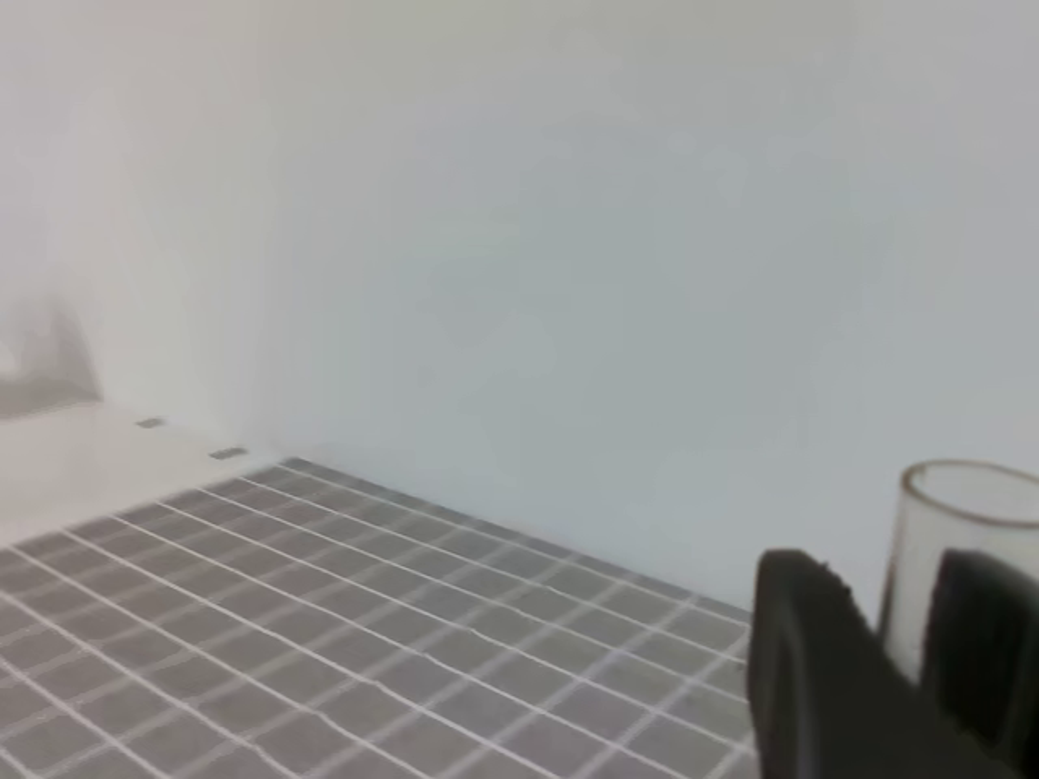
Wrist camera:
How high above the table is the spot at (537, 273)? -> 7.7 inches
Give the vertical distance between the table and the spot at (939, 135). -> 11.3 inches
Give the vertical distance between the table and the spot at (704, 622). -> 0.0 inches
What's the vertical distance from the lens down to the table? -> 11.0 inches
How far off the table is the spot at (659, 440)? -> 3.8 inches
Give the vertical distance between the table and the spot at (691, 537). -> 1.4 inches
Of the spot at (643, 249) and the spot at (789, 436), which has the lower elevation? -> the spot at (789, 436)
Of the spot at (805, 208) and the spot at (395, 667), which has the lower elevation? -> the spot at (395, 667)
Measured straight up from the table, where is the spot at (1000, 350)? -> 7.2 inches
